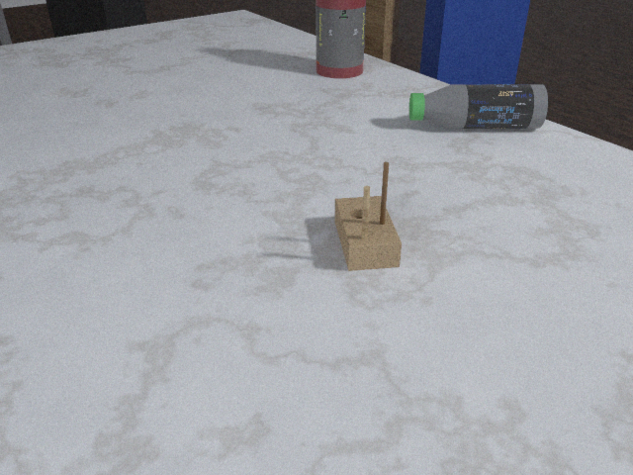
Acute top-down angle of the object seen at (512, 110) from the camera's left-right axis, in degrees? 0
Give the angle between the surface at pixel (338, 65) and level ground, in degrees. 89
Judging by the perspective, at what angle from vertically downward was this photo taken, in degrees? 57
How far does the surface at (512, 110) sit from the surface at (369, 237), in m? 0.298
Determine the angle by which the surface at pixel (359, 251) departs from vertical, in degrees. 0
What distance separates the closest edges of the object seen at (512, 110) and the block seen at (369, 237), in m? 0.194
